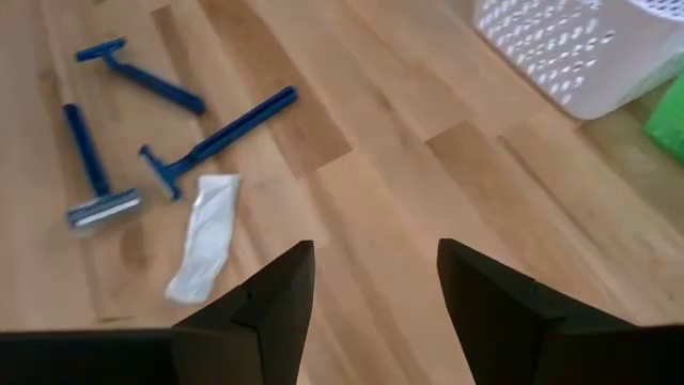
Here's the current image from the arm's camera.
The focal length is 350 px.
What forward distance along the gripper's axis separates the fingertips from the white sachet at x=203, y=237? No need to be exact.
0.10 m forward.
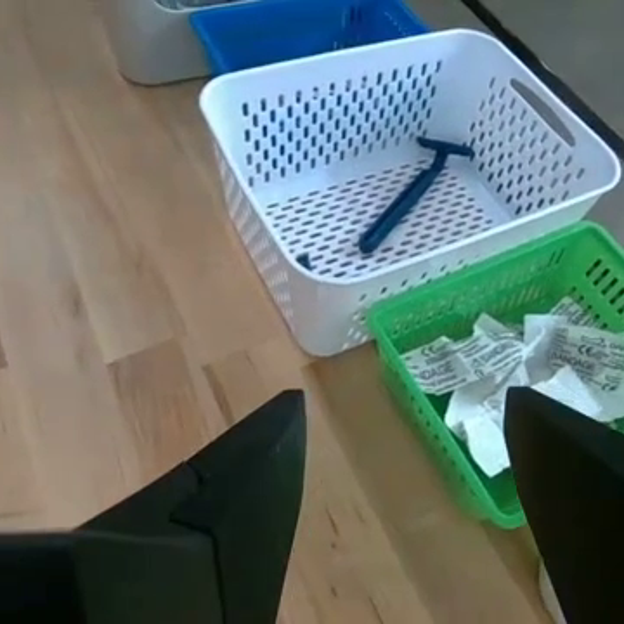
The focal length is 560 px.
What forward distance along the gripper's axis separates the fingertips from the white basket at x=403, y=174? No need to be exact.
0.31 m forward.
